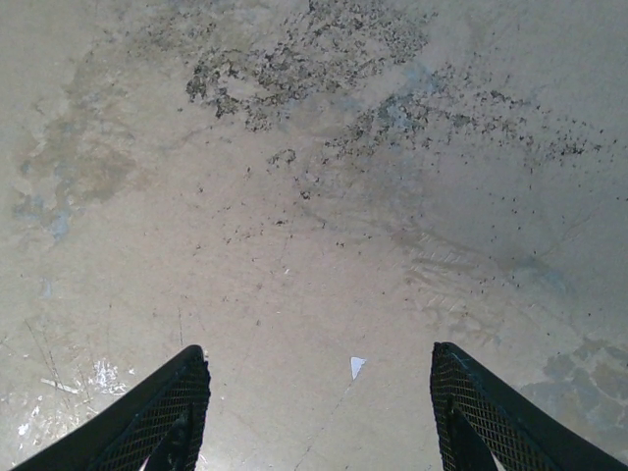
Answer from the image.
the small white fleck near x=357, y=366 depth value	24.9 cm
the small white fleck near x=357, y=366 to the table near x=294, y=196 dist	12.1 cm
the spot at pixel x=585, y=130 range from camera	27.9 cm
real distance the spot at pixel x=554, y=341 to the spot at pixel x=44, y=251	35.1 cm
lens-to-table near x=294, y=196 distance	27.1 cm
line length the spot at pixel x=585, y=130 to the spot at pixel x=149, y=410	33.0 cm
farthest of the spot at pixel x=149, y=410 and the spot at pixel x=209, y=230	the spot at pixel x=209, y=230
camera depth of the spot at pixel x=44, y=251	26.4 cm
